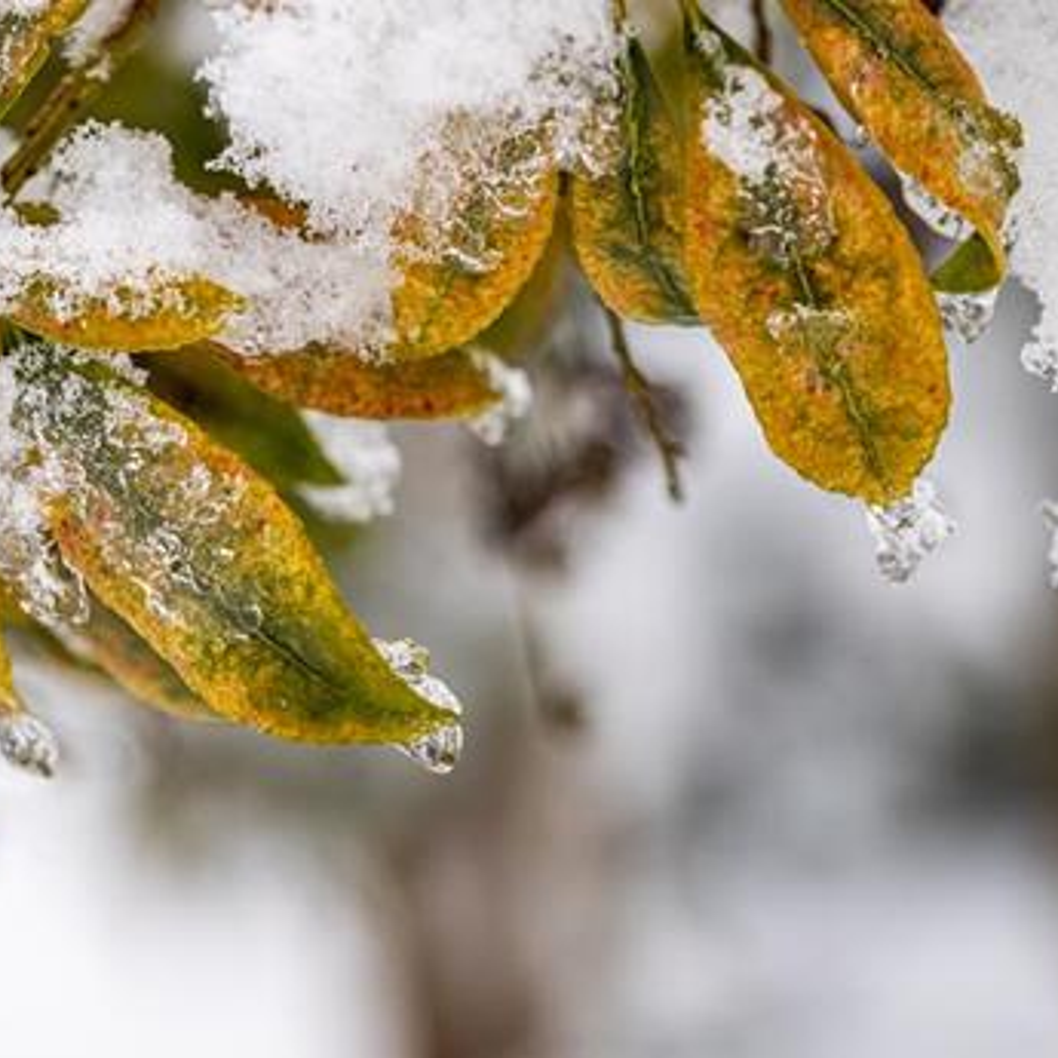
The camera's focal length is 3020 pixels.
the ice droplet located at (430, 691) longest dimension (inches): 0.5
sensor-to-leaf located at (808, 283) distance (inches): 9.9
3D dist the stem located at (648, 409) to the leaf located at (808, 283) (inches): 1.5
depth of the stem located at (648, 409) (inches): 11.4
